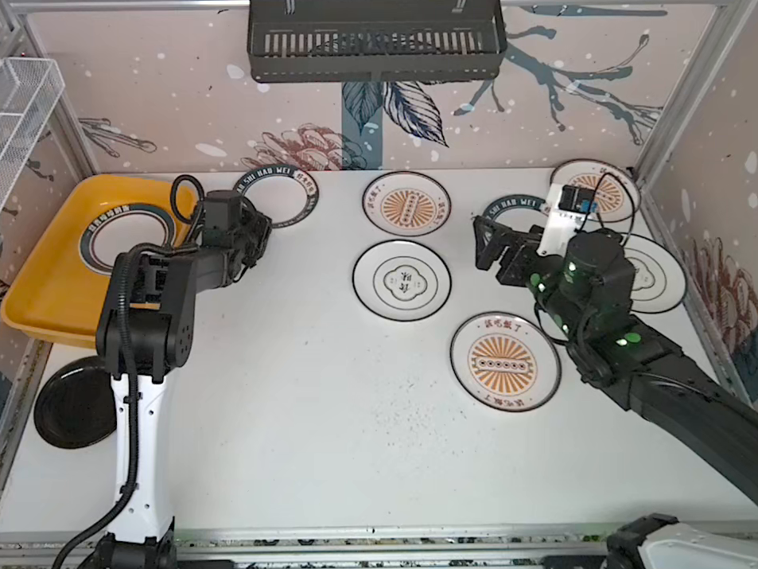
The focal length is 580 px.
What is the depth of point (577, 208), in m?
0.681
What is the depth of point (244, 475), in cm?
85.8
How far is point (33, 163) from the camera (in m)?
1.060
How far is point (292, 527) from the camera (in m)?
0.804
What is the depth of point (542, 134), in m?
1.209
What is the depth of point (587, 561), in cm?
76.5
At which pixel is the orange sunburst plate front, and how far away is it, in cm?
(505, 360), 95.1 cm
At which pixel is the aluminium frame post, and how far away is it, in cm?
(37, 45), 101.2 cm
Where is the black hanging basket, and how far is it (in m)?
(336, 44), 1.074 m
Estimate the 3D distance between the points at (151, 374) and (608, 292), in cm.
48.9
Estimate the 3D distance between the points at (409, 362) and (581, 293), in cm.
39.3
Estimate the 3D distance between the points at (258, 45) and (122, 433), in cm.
61.8
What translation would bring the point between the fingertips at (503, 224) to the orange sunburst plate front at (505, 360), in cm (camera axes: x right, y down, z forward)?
4.4, 22.3, 14.4
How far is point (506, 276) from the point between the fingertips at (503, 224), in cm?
11.1
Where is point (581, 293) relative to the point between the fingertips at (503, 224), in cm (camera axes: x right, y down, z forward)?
2.8, 7.3, -19.3
